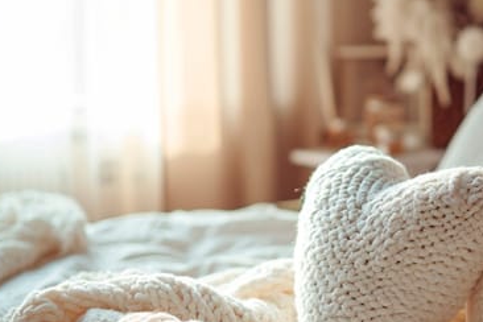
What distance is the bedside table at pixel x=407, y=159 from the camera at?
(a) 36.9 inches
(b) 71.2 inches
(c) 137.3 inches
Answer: (c)
